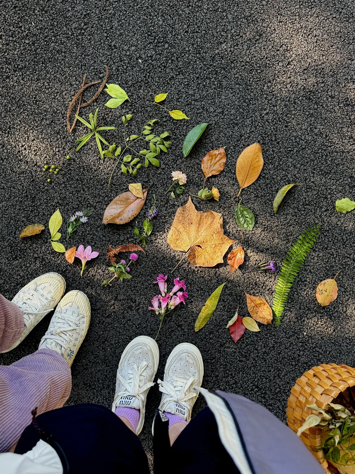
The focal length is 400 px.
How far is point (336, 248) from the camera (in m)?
1.029
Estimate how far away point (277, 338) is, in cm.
102.0
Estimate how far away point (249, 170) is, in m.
1.034
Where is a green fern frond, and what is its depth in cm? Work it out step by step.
Pixel: (292, 269)
Opposite edges: (274, 321), (315, 224)
Span in pixels = √((315 − 274)² + (321 − 224)²) = 105 px
Real span ≈ 27.0 cm
Distance from the camera = focal length × real span ÷ span in pixels = 400 × 27.0 ÷ 105 = 102.9 cm
